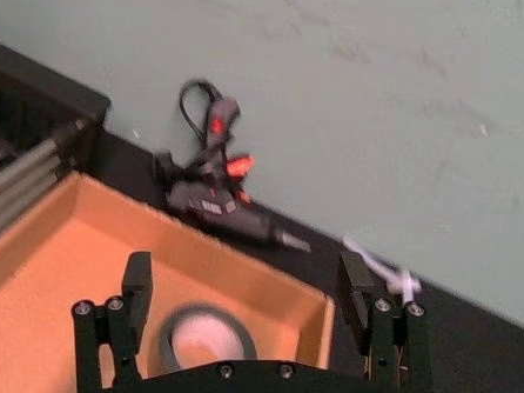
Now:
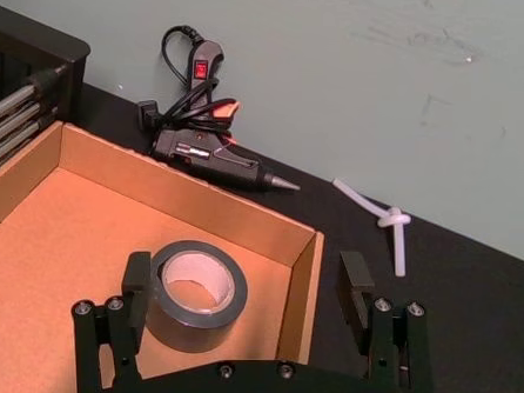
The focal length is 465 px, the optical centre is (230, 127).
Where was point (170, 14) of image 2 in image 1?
[190, 67]
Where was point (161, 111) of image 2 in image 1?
[176, 161]
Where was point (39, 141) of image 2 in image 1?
[56, 194]
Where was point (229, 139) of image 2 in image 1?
[241, 194]
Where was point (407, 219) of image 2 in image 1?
[416, 283]
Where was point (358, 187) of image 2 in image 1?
[368, 246]
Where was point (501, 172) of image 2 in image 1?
[512, 240]
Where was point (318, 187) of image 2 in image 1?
[328, 248]
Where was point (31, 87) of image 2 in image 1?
[52, 143]
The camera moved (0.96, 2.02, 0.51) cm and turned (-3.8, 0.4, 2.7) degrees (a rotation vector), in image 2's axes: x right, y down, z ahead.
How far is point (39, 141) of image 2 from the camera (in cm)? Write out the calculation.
Match in image 1: (56, 194)
Lens distortion: small
With the camera's turn undone = (56, 194) rotated by (3.8, -0.4, -2.7) degrees = (56, 171)
Shift in y = 171 - 141 = 30 px
Pixels from centre = 171 - 127 = 44 px
Depth = (focal length · move down - pixels from centre · move ahead) / shift = (465 · 2.02 - 44 · 0.51) / 30 = (939.3 - 22.44) / 30 = 916.86 / 30 = 30.6 cm
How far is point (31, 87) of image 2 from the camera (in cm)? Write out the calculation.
Match in image 1: (52, 143)
Lens distortion: small
With the camera's turn undone = (52, 143) rotated by (3.8, -0.4, -2.7) degrees = (49, 121)
Shift in y = 121 - 87 = 34 px
Pixels from centre = 121 - 127 = -6 px
Depth = (focal length · move down - pixels from centre · move ahead) / shift = (465 · 2.02 - (-6) · 0.51) / 34 = (939.3 - (-3.06)) / 34 = 942.36 / 34 = 27.7 cm
